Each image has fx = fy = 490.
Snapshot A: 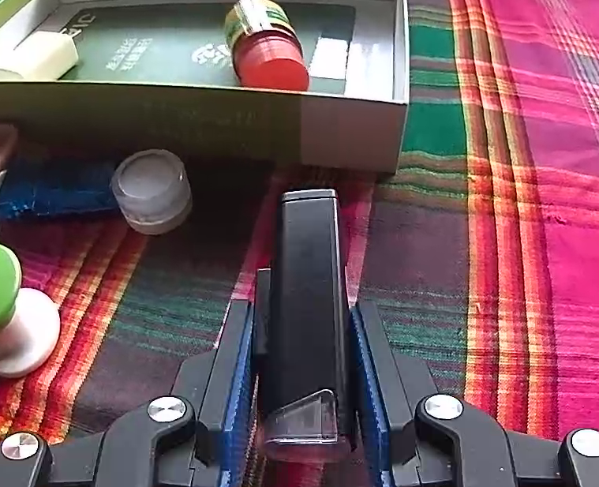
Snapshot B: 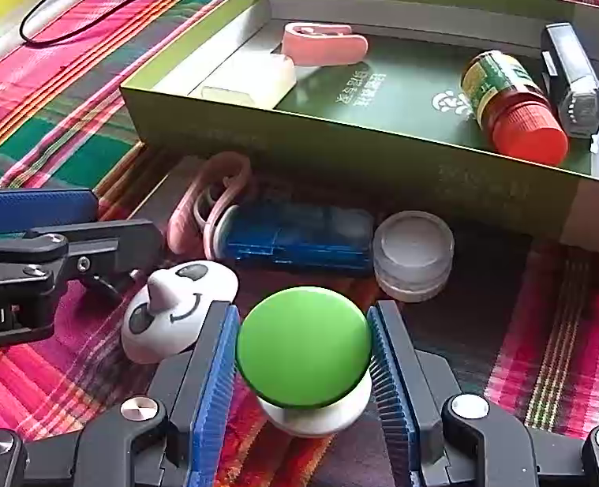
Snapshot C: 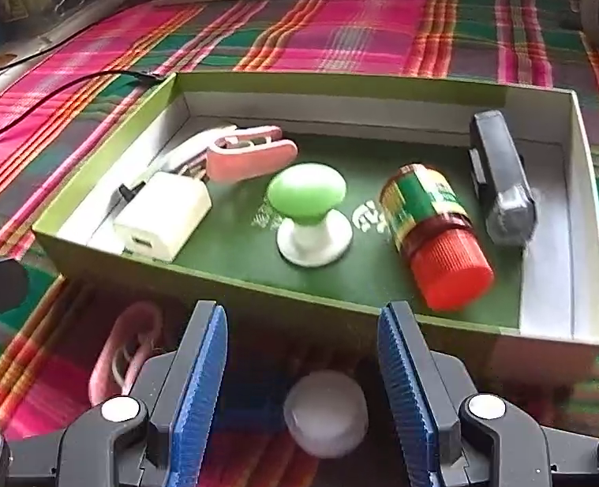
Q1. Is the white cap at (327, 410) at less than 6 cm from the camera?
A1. no

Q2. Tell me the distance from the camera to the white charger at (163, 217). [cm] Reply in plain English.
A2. The camera is separated from the white charger at (163, 217) by 22.0 cm.

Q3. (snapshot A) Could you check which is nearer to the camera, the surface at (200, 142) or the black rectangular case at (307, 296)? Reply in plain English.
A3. In the depth comparison of the surface at (200, 142) and the black rectangular case at (307, 296), the closer one is the black rectangular case at (307, 296).

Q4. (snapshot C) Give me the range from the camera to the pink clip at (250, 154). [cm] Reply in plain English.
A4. The camera is separated from the pink clip at (250, 154) by 23.9 cm.

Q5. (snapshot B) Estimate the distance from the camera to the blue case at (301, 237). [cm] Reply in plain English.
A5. The picture puts the blue case at (301, 237) at a depth of 17.0 cm.

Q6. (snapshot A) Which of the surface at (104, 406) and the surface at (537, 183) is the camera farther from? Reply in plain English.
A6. Comparing the surface at (104, 406) with the surface at (537, 183), the object at greater depth is the surface at (537, 183).

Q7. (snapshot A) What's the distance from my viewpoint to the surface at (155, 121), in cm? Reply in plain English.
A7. The z-distance from the camera to the surface at (155, 121) is 18.0 cm.

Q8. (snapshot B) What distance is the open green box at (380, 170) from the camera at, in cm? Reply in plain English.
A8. The distance from the camera to the open green box at (380, 170) is 17.8 cm.

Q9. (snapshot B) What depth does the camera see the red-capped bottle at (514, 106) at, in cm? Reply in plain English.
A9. From where the picture was taken, the red-capped bottle at (514, 106) is about 17.3 cm away.

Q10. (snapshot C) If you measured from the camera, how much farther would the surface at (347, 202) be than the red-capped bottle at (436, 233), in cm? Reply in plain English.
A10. The depth gap between the red-capped bottle at (436, 233) and the farther surface at (347, 202) is 5.9 cm.

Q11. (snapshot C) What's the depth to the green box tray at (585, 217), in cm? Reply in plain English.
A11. The camera is separated from the green box tray at (585, 217) by 18.0 cm.

